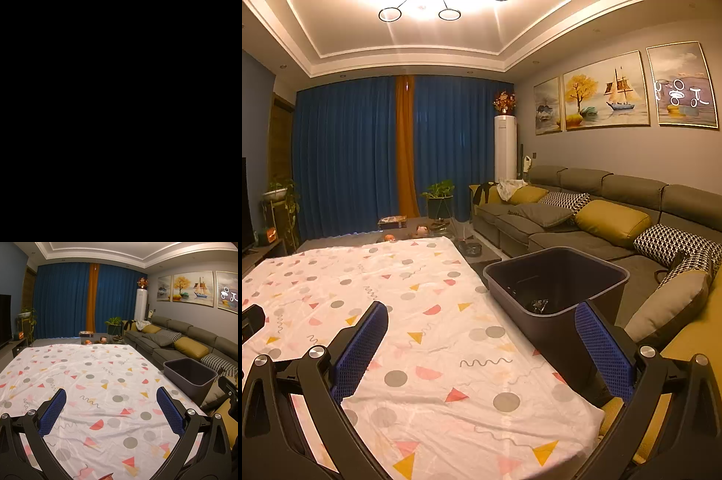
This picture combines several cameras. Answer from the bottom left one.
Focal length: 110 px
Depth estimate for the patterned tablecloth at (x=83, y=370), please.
Approximately 0.44 metres
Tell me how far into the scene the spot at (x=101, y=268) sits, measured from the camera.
Approximately 2.44 metres
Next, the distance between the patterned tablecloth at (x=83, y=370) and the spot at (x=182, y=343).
Approximately 1.80 metres
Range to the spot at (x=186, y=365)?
Approximately 0.55 metres
